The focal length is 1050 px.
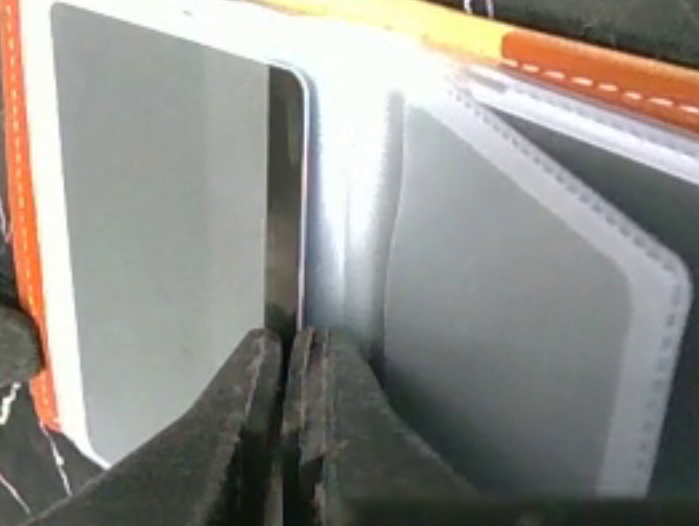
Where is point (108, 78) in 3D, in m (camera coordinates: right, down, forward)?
(-0.037, -0.028, 0.159)

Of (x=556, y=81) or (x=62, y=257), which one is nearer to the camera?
(x=556, y=81)

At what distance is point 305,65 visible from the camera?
135 millimetres

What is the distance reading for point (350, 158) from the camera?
5.32 inches

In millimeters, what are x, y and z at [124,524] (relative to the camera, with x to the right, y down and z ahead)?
(-17, 19, 78)

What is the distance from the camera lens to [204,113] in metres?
0.149

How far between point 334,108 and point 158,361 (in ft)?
0.203

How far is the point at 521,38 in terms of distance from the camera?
11.8 cm

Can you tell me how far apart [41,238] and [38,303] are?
18 mm

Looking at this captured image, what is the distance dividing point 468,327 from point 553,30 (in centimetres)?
3.6

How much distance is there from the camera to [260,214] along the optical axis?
0.485 feet

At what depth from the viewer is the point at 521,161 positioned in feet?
0.379

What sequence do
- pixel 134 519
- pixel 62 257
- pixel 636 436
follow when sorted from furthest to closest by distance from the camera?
pixel 62 257 > pixel 636 436 > pixel 134 519

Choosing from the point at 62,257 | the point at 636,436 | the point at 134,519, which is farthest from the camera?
the point at 62,257

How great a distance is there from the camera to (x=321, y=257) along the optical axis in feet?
0.471

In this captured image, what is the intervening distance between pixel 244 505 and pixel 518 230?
4.9 cm

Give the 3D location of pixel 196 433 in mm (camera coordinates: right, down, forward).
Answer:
(-15, 16, 100)

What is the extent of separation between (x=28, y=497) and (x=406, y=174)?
0.511 feet

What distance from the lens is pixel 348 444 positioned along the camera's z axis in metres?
0.097

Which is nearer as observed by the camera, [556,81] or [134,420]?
[556,81]

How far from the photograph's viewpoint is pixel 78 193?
17.3 cm
